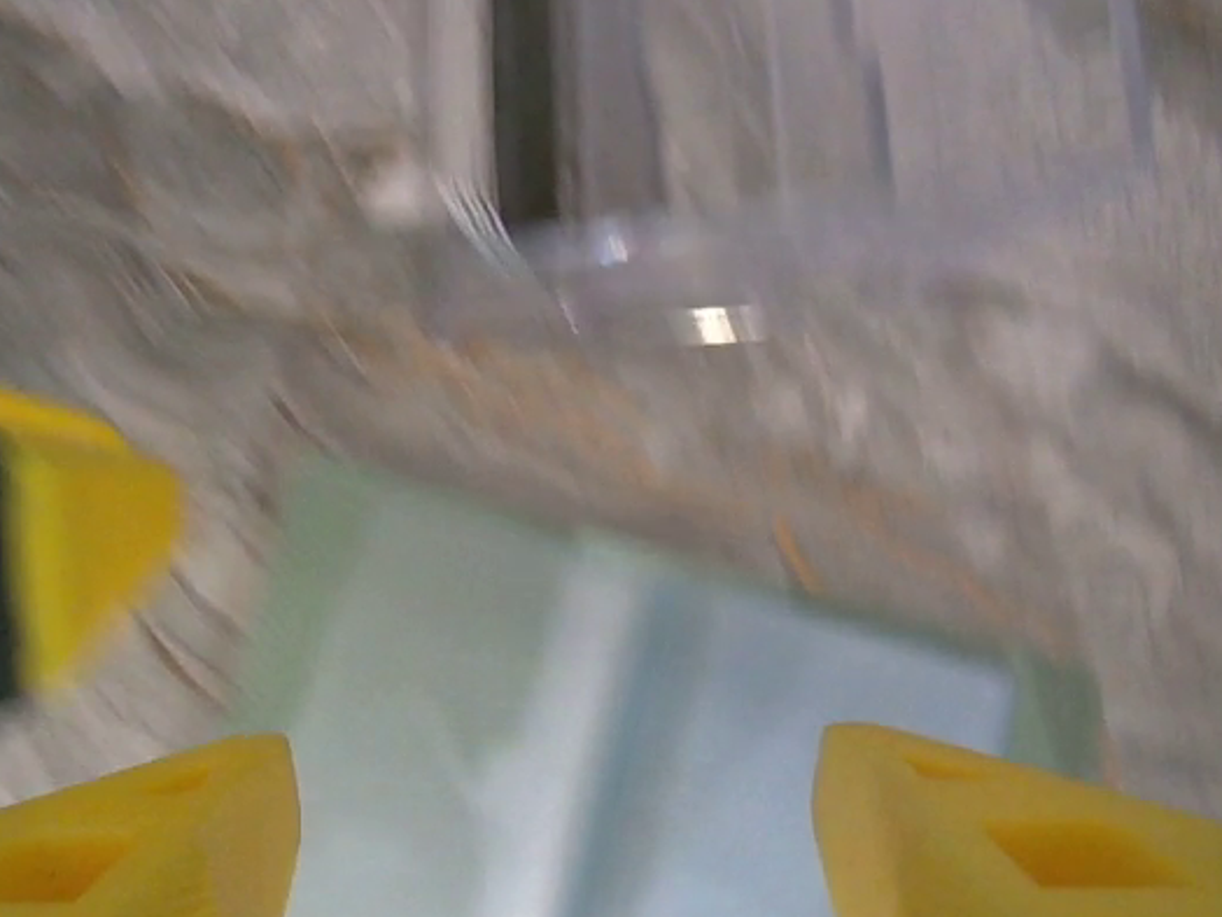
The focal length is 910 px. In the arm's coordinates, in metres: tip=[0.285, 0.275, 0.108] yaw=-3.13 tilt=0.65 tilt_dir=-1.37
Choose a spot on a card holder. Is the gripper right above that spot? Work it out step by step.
Card holder: pixel (567, 754)
Spot straight below the gripper: (618, 694)
Gap right in the image ≈ -0.010 m
Gap up in the image ≈ -0.011 m
Image right, in the arm's axes = (cos(yaw), sin(yaw)) = (cos(-3.13), sin(-3.13)) = (-1.000, -0.012)
Image up, in the arm's axes = (-sin(yaw), cos(yaw)) = (0.012, -1.000)
Move = gap right × image right + gap up × image up = -0.010 × (-1.000, -0.012) + (-0.011) × (0.012, -1.000) = (0.010, 0.011) m
Target = tip + move = (0.285, 0.275) + (0.010, 0.011) = (0.295, 0.286) m
Length of the move = √(0.010² + 0.011²) = 0.015 m
Lined up (within 0.02 m)? 0.015 < 0.02, so yes
